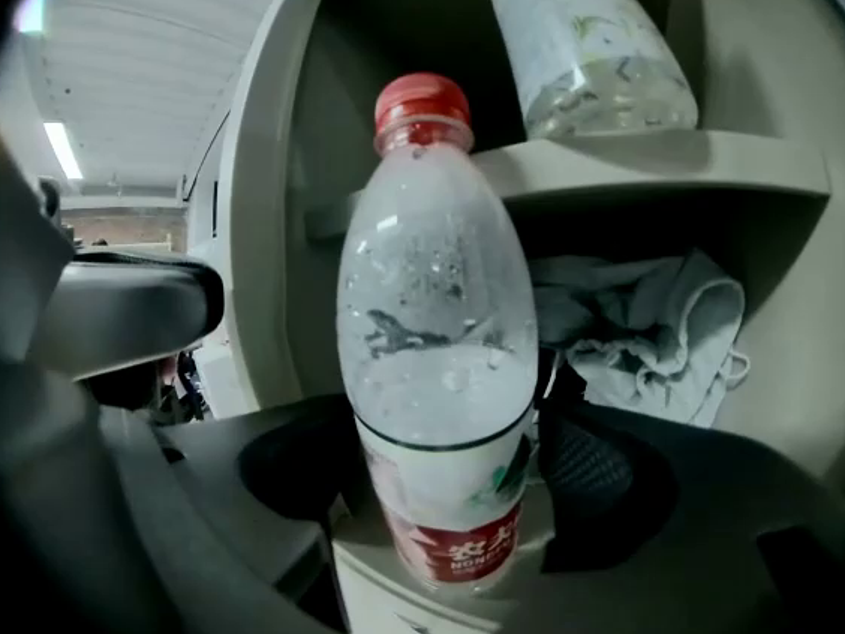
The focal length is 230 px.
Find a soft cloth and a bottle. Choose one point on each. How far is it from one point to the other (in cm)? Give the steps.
Soft cloth: at (649, 330), depth ~ 16.3 cm
Bottle: at (436, 306), depth ~ 4.8 cm
Gap across the image ~ 19.0 cm
Depth gap = 16.3 - 4.8 = 11.5 cm
Straight-line distance = sqrt(gap across the image**2 + depth gap**2) = sqrt(19.0**2 + 11.5**2) = 22.2 cm
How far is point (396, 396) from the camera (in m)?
0.050
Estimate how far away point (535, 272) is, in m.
0.231
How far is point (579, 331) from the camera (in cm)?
21.3
